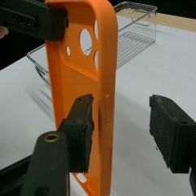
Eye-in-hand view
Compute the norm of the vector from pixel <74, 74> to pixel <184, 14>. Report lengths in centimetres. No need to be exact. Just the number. 175
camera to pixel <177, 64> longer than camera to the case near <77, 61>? yes
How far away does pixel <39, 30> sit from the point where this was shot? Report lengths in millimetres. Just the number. 127
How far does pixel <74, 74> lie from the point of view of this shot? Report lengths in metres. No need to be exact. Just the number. 0.14
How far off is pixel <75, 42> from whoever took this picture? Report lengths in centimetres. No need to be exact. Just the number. 13
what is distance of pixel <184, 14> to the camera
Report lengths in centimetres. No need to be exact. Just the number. 153
